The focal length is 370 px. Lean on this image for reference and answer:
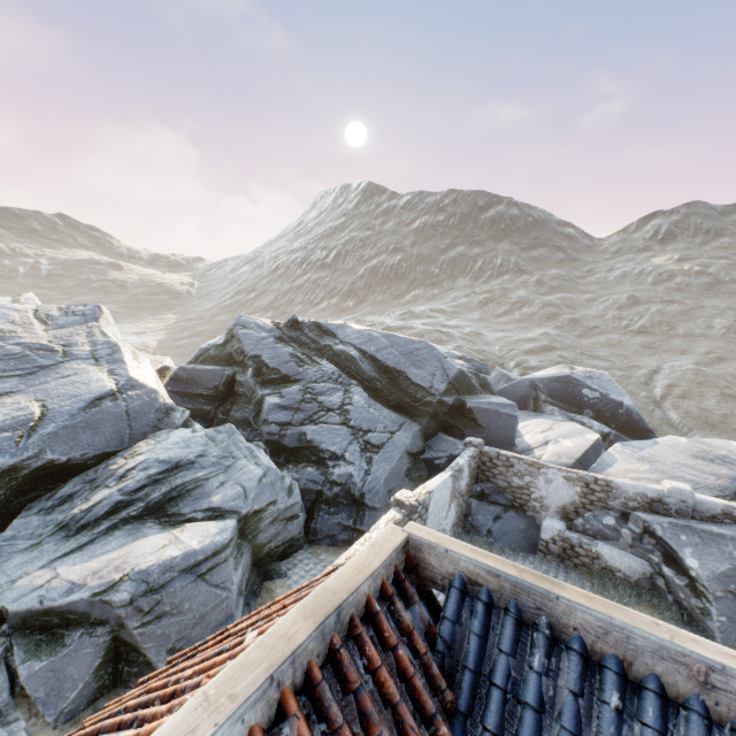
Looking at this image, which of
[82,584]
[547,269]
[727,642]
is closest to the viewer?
[82,584]

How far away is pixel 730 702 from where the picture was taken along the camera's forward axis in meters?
1.89

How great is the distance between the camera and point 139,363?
14.4 metres

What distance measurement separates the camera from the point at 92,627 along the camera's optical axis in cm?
712

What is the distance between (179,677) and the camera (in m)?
2.87

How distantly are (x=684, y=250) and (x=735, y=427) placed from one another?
6719 cm

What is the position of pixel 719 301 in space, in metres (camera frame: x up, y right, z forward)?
(10.28, 54.60, 57.19)

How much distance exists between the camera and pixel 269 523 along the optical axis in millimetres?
10602

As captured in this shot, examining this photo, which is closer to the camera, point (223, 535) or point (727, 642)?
point (223, 535)

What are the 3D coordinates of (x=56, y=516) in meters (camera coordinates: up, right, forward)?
(-3.85, -8.04, 9.51)

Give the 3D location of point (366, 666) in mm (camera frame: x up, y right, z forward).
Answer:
(-1704, -10, 2102)

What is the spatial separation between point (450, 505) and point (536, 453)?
20.6 feet

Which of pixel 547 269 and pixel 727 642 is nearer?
pixel 727 642

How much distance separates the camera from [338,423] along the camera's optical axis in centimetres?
1431

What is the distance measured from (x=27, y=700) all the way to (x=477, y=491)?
12906 millimetres

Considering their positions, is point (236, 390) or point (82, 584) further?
point (236, 390)

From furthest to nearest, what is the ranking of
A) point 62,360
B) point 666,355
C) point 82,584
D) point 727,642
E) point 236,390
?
1. point 666,355
2. point 236,390
3. point 62,360
4. point 727,642
5. point 82,584

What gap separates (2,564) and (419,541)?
35.4ft

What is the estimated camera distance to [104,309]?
659 inches

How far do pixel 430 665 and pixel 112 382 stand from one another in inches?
535

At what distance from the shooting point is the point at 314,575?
10.9 meters

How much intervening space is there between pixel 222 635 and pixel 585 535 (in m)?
12.8

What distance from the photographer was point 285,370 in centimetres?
1634
